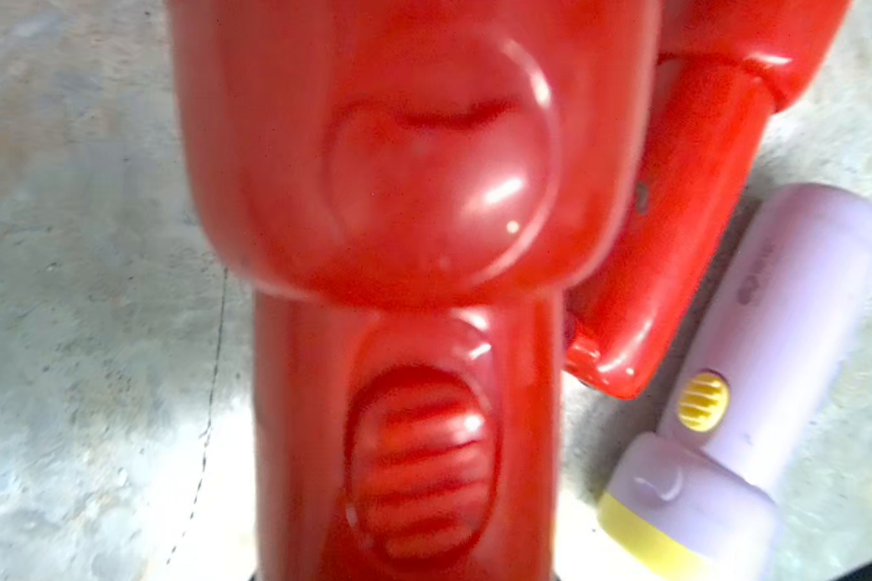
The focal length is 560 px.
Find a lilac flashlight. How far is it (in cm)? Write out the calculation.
Position in the image: (688, 509)
Endpoints: (667, 577), (819, 184)
Span in pixels = sqrt((819 - 667)**2 + (577 - 184)**2) = 421 px
Real span ~ 11.8 cm
Distance from the camera = focal length * real span / span in pixels = 560 * 11.8 / 421 = 15.7 cm
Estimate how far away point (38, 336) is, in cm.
15.1
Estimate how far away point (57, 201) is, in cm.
14.9
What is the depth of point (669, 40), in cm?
16.4
